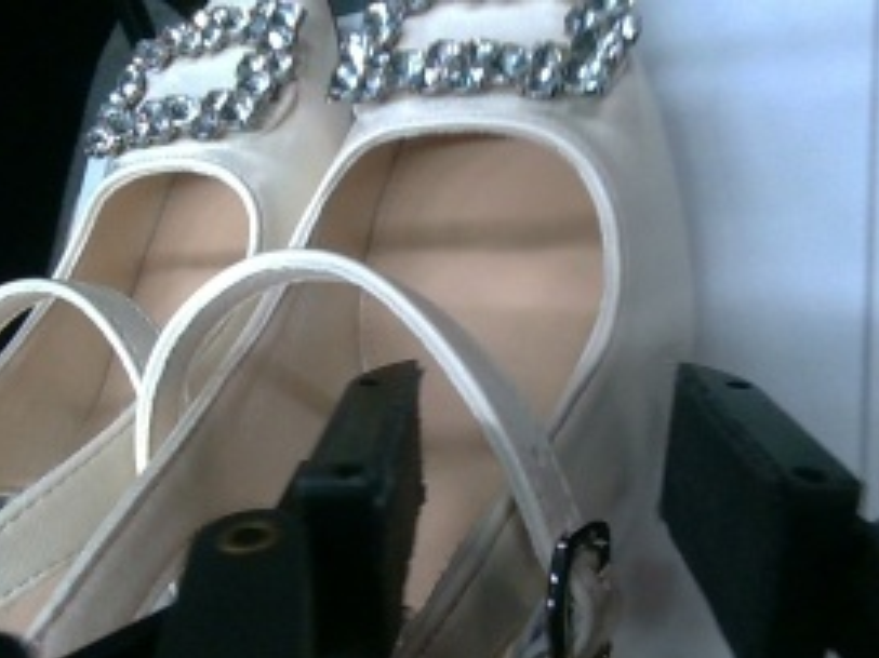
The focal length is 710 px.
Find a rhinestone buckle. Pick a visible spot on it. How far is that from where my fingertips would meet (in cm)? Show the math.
Where the fingertips would meet: pixel (531, 429), depth ≈ 11.2 cm
Rhinestone buckle: pixel (575, 66), depth ≈ 13.9 cm
Ahead = object depth − fingertip depth = 13.9 − 11.2 = 2.7 cm
Right of the fingertips ≈ 1.1 cm
Down from the fingertips ≈ -7.0 cm
Distance = √(ahead² + right² + down²) = √(2.7² + 1.1² + (-7.0)²) = 7.6 cm
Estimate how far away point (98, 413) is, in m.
0.175
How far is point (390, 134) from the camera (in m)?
0.150
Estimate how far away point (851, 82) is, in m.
0.137
